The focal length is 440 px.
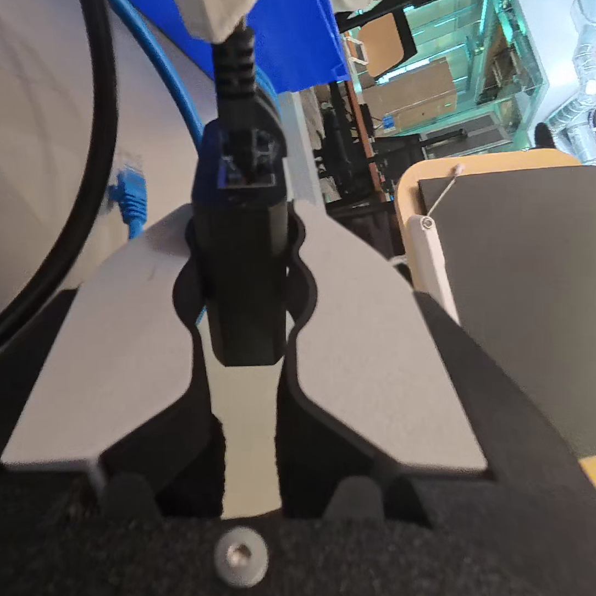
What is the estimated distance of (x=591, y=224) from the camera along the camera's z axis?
526 mm

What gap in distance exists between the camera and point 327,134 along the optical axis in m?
2.929

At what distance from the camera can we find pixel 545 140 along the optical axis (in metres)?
3.692

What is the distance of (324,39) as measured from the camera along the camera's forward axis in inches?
12.08

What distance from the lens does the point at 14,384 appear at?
0.230 feet

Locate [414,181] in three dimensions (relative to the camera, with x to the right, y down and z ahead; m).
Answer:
(0.121, -0.128, 0.480)

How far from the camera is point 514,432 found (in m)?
0.074

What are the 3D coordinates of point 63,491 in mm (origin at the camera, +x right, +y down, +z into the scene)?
(-32, 25, 59)

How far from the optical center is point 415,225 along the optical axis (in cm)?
46.2

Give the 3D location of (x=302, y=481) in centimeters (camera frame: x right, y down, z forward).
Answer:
(0.0, 10.0, 26.1)

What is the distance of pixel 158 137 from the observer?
9.53 inches

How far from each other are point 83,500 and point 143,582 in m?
0.019

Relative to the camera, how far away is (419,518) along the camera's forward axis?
64mm
